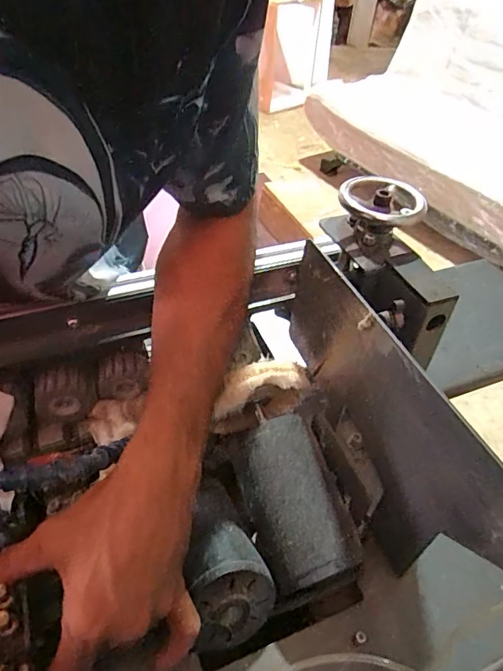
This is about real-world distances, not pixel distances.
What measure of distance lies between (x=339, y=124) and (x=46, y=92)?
2.602 m

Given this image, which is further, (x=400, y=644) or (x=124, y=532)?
(x=400, y=644)

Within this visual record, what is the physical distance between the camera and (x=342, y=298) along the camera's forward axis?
1.244 ft

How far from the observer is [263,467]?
38.3 centimetres

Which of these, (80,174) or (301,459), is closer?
(80,174)

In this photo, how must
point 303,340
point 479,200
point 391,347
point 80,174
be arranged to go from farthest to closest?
point 479,200 > point 303,340 > point 391,347 > point 80,174

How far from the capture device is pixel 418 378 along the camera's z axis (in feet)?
1.023

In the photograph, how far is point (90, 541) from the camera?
28.4 cm

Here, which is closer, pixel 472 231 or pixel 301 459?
pixel 301 459

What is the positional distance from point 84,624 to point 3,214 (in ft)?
0.755

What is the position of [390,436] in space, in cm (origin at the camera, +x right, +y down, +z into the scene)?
(10.6, 7.7, 35.7)

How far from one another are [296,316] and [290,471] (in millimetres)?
165

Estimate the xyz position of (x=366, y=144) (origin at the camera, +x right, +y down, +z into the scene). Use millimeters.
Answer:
(582, -969, 2378)

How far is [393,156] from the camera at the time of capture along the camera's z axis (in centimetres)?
230.0

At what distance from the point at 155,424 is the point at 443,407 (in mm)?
187

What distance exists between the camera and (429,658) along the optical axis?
35.3 centimetres

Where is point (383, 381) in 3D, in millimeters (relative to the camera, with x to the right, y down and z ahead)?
(99, 34, 349)

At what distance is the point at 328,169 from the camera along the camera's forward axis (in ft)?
8.562

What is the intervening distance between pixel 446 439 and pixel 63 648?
0.264 metres

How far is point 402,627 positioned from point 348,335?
0.234 meters

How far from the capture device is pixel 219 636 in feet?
1.172

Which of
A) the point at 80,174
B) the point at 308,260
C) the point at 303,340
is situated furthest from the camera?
the point at 303,340

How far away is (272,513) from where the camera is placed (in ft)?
1.218
